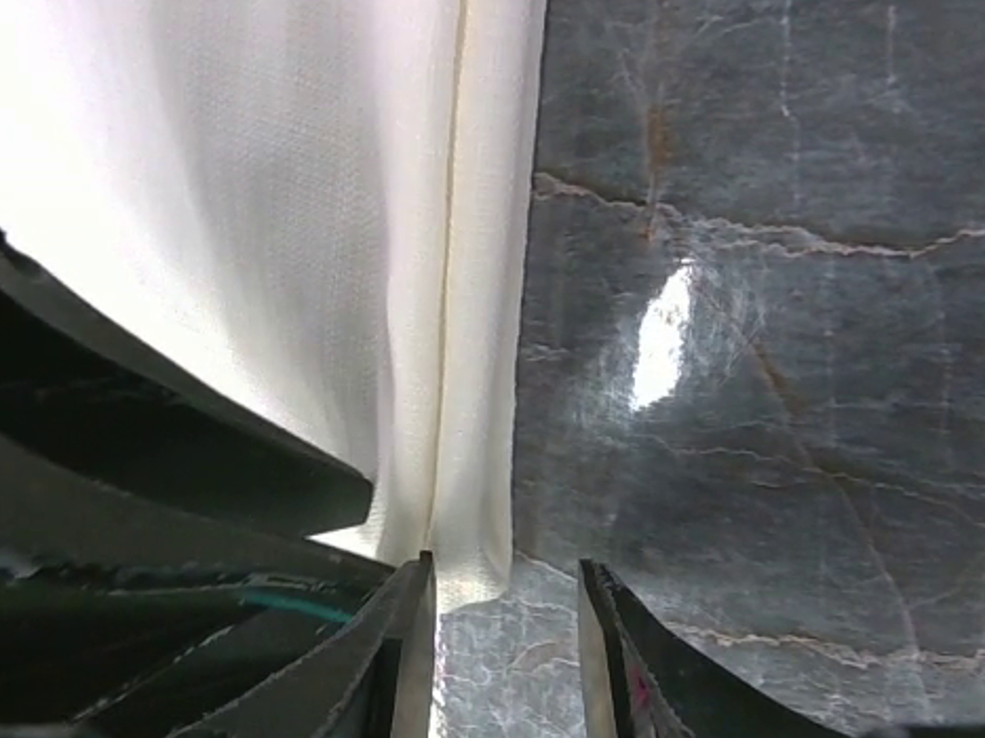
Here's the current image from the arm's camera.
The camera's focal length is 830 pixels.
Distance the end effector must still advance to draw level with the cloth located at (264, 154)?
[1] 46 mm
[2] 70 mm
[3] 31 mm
2
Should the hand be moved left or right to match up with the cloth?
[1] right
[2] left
2
